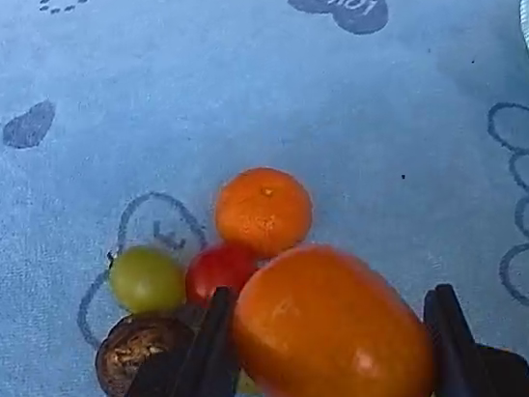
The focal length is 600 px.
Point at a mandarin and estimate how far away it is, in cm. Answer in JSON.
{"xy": [264, 211], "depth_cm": 23.0}
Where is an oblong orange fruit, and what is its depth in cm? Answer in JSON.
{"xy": [336, 344], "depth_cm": 9.4}
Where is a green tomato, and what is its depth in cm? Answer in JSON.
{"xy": [145, 278], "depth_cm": 21.1}
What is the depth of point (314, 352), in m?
0.09
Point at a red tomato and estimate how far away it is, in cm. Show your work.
Pixel: (220, 271)
Edges: (194, 301), (242, 245)
Size in pixels = √((242 - 194)² + (301 - 245)²) = 74 px
Actual size ≈ 2.9 cm
Distance = focal length · actual size / size in pixels = 600 · 2.9 / 74 = 23.5 cm
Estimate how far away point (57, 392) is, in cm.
19.4
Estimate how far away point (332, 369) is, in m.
0.09
